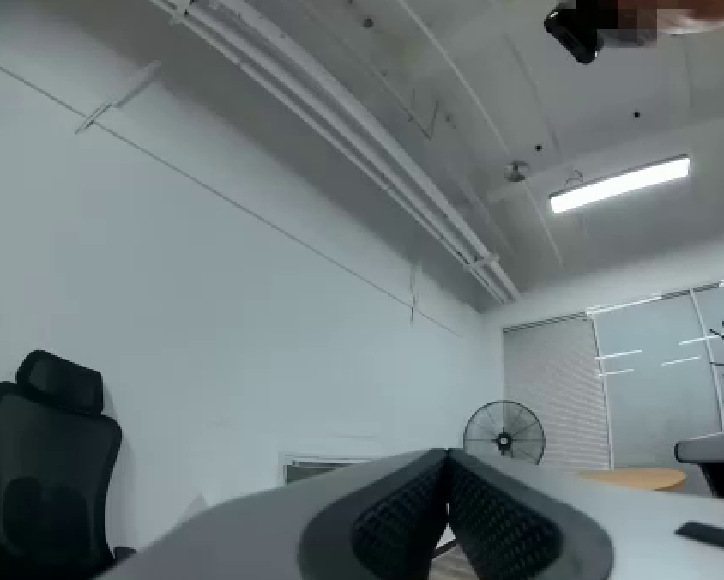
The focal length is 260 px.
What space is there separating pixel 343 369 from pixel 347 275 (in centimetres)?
65.4

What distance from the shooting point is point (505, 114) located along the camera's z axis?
78.21 inches

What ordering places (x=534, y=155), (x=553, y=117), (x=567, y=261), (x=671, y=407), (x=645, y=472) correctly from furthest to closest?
1. (x=567, y=261)
2. (x=534, y=155)
3. (x=553, y=117)
4. (x=671, y=407)
5. (x=645, y=472)

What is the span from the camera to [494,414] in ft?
6.873

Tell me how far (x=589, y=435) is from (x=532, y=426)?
58.9 centimetres

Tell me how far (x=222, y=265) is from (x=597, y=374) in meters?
3.078

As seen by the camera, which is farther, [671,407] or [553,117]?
[553,117]

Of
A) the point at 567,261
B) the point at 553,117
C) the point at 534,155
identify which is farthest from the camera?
the point at 567,261

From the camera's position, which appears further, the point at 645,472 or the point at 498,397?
the point at 498,397

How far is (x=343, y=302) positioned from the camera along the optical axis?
5.834 feet

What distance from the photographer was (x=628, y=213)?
199.0 cm

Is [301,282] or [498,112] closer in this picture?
[301,282]

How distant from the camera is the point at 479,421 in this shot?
215.5cm

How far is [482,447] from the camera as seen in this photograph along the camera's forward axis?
6.577ft

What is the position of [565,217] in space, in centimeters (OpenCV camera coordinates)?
(235.2, -97.6, 245.6)

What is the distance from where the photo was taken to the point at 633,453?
1130mm

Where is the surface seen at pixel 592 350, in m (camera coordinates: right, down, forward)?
(2.232, 0.563, 1.830)

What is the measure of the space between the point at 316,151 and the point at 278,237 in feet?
2.885

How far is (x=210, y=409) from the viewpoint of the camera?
1092 mm

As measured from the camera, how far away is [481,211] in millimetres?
2422

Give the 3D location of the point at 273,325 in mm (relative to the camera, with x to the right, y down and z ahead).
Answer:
(-480, 181, 1427)

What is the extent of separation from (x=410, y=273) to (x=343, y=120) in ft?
4.472

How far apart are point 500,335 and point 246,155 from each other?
116.28 inches
